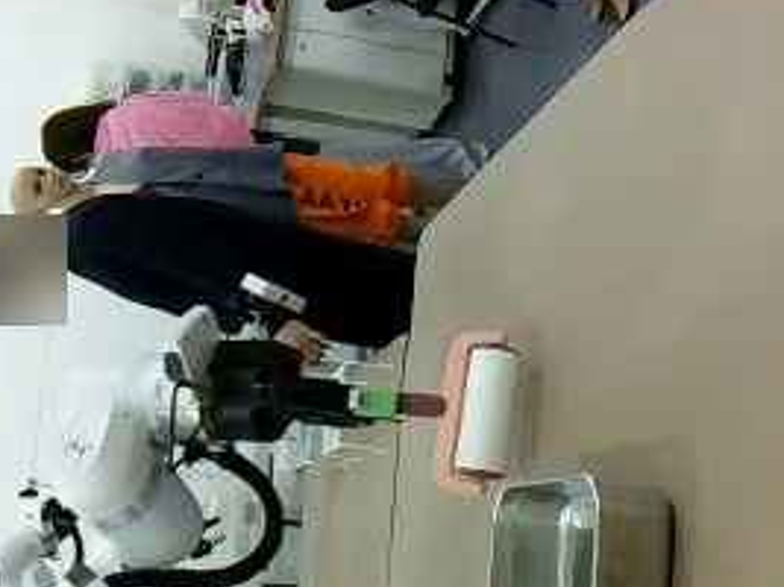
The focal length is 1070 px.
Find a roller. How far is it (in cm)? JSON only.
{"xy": [474, 456], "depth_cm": 87.2}
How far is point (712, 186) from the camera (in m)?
0.623
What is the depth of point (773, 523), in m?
0.535
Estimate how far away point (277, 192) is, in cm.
332.2
